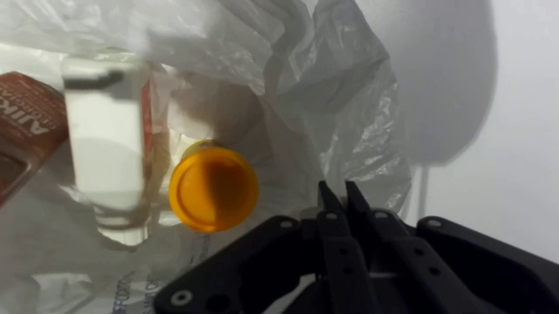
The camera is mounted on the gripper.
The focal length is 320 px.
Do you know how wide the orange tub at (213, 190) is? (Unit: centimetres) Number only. 5.1
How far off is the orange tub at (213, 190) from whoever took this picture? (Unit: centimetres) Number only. 18.3
